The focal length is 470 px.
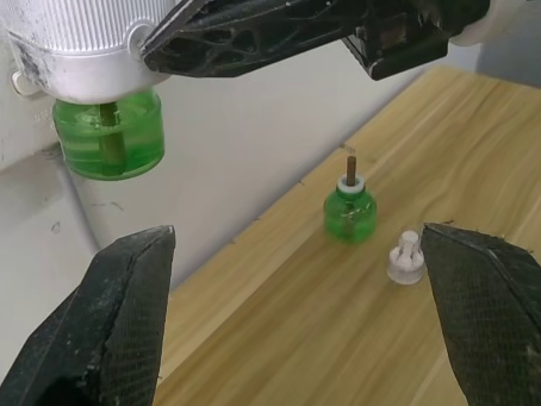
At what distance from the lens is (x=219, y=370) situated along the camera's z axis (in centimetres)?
31.9

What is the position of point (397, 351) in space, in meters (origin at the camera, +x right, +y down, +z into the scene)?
(0.085, 0.100, 0.317)

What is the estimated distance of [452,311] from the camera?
8.8 cm

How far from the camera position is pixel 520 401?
0.067 meters

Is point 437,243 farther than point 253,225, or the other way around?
point 253,225

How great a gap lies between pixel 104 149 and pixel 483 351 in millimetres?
147

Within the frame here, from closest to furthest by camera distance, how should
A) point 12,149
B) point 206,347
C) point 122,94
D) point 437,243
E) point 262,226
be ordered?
point 437,243, point 122,94, point 12,149, point 206,347, point 262,226

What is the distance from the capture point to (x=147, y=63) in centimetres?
14.9

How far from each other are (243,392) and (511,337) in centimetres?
26.3

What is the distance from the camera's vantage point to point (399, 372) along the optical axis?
1.004 ft

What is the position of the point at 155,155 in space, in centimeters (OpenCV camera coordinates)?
(-4.8, -2.0, 19.6)

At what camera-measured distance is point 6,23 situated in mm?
159

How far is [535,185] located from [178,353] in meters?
0.342

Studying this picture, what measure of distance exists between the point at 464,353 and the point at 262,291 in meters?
0.291

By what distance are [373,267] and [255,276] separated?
9.4cm

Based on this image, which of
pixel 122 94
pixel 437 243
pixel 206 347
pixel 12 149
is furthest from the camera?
pixel 206 347

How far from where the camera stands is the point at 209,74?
0.490ft

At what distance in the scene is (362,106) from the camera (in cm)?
52.2

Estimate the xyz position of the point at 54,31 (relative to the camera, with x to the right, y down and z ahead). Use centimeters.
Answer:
(-6.6, -5.2, 14.1)

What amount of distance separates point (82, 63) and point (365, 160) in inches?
14.41

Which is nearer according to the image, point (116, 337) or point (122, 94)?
point (116, 337)

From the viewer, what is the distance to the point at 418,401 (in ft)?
0.952

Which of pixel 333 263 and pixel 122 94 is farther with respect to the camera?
pixel 333 263
